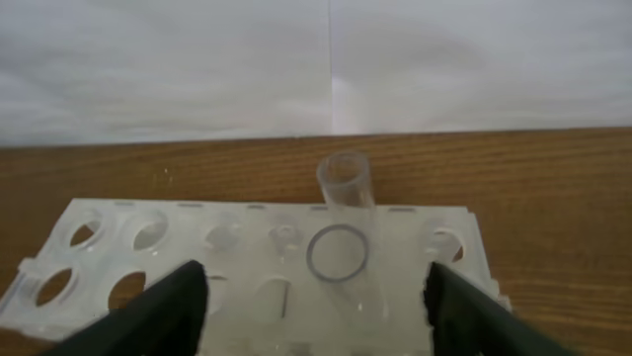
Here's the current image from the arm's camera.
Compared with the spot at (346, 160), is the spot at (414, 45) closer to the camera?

Yes

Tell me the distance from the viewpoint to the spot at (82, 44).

238 millimeters

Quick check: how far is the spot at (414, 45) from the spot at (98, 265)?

230 millimeters

